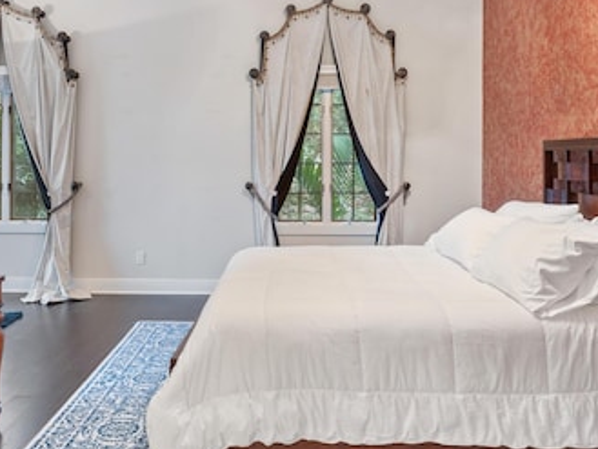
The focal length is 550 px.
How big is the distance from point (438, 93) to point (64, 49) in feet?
11.1

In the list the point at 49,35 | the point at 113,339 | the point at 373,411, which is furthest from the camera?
the point at 49,35

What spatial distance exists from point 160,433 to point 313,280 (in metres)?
0.97

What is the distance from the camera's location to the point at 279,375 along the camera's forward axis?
2.11 m

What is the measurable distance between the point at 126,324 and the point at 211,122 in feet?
6.13

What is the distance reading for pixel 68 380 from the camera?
3.27 metres

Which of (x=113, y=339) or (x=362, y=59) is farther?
(x=362, y=59)

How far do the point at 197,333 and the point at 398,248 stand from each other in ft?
6.06

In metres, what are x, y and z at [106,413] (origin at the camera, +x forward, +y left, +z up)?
(2.86, 0.97, -0.93)

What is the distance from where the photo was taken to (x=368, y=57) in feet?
15.7

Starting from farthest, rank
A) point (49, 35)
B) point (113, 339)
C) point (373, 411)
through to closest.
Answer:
point (49, 35)
point (113, 339)
point (373, 411)

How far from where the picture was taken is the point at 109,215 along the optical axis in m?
4.99

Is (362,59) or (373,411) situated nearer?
(373,411)

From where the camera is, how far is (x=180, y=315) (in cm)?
449

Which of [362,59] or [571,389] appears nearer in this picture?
[571,389]

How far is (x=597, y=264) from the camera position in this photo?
2197 mm

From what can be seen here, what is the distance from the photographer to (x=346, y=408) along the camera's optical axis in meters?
2.11

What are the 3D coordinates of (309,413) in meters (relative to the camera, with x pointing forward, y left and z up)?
(2.10, -0.03, -0.67)

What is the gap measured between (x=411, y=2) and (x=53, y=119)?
3.36 meters

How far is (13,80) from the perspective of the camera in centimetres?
474

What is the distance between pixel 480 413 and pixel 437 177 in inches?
123

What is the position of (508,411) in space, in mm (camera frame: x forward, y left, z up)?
(2114, -748, -661)

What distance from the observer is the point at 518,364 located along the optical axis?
6.94 feet
